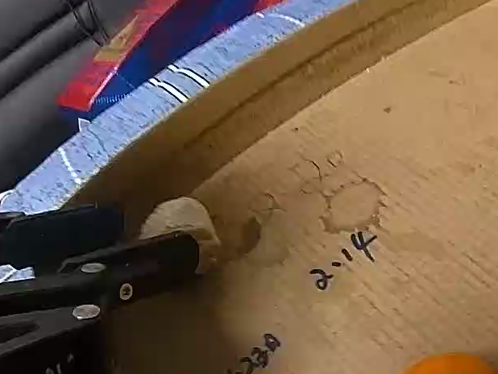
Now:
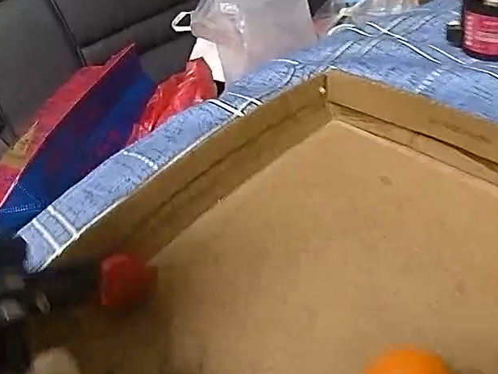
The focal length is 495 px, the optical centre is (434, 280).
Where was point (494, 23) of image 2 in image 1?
out of view
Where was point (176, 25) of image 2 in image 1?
out of view
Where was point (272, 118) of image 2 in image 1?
out of view
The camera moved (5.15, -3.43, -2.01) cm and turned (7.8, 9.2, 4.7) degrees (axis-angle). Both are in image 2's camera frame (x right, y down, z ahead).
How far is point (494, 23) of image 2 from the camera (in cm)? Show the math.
In image 1: out of view, so can't triangulate
Estimated depth: about 35.9 cm
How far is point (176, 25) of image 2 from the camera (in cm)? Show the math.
In image 1: out of view, so can't triangulate
Estimated depth: about 80.4 cm
